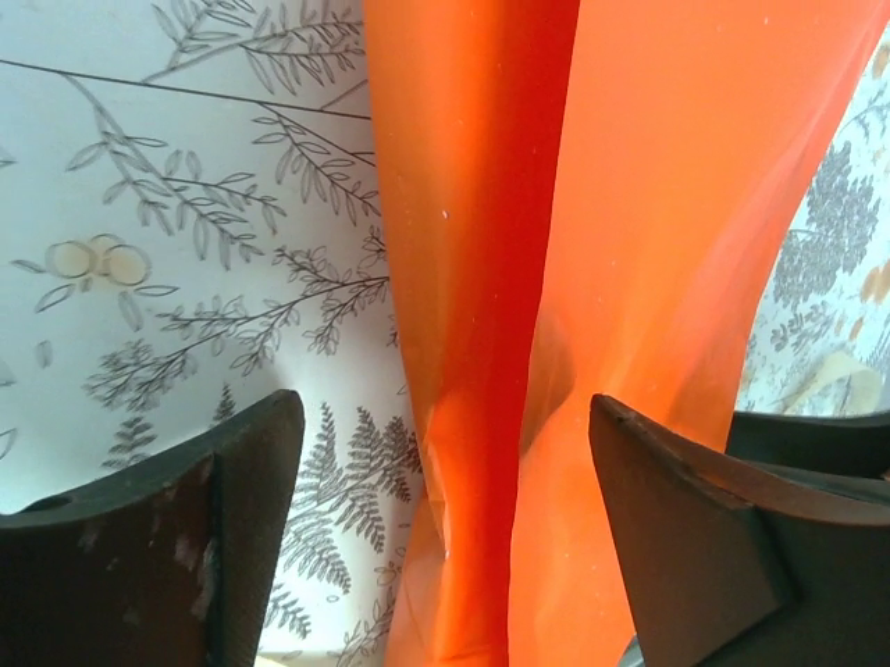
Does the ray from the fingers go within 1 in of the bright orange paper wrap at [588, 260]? no
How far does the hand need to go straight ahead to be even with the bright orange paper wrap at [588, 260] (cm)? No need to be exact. 4 cm
